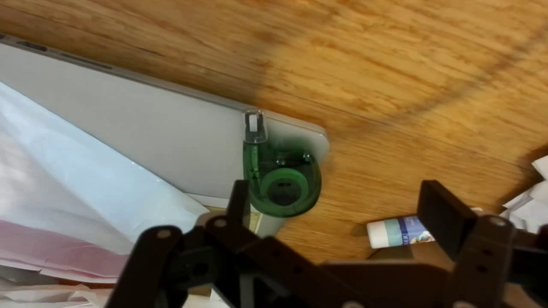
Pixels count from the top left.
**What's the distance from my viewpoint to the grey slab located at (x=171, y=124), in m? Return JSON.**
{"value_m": 0.197}

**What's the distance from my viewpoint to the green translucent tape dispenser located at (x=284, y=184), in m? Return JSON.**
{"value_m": 0.195}

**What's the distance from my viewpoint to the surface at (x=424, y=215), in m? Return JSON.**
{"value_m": 0.154}

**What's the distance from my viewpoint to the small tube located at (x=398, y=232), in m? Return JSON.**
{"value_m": 0.266}

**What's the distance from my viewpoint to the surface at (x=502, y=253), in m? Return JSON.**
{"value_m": 0.091}

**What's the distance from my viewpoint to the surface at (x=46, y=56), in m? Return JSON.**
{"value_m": 0.169}

